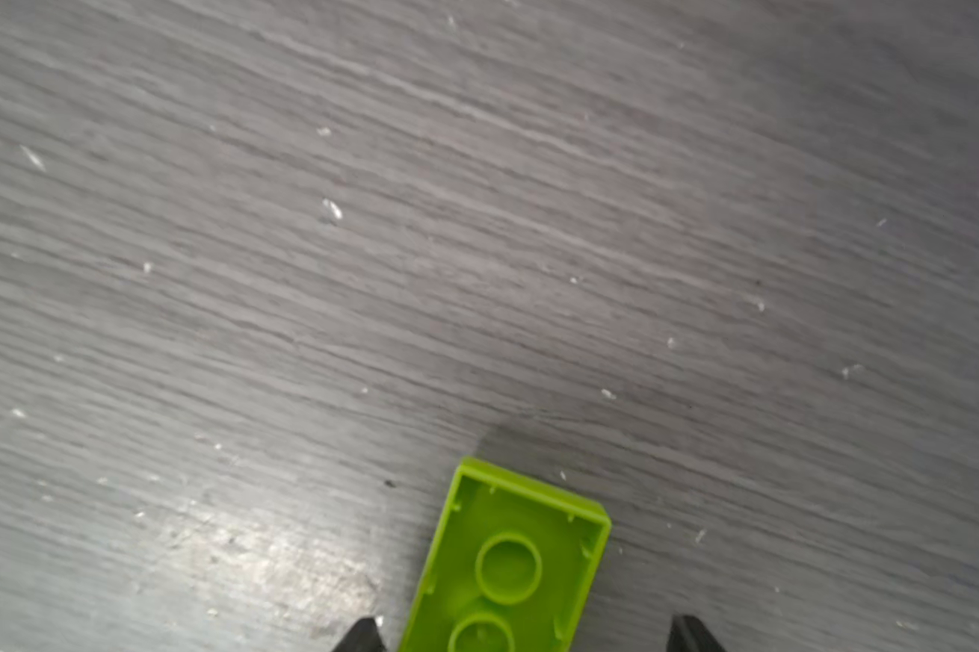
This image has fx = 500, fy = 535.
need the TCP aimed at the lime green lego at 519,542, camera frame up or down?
up

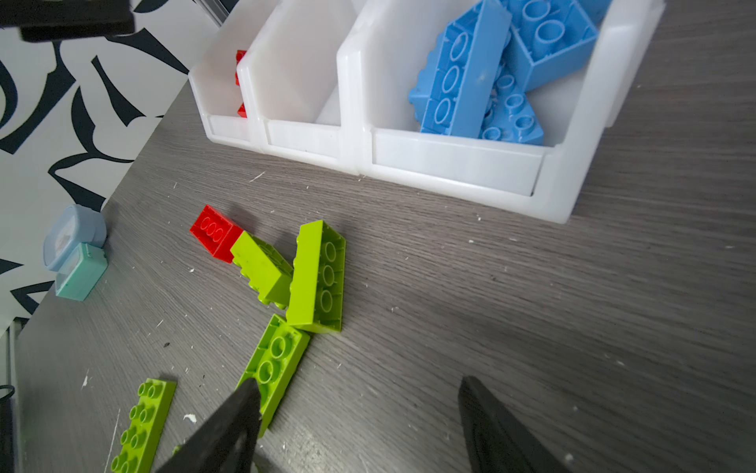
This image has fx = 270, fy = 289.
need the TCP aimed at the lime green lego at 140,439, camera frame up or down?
down

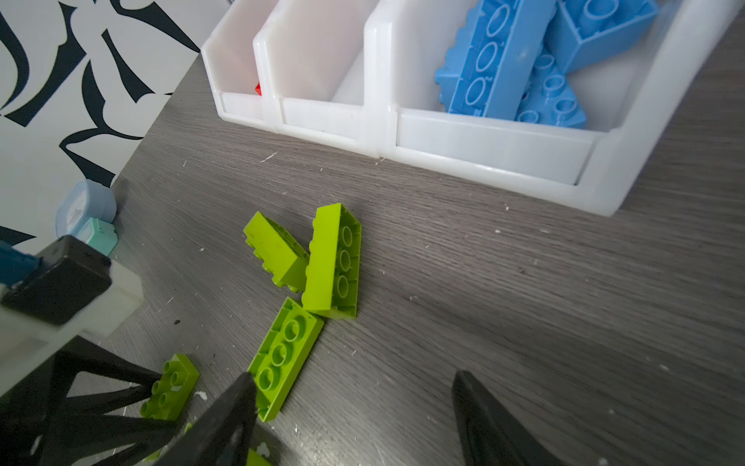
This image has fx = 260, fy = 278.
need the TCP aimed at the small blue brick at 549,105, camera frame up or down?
up

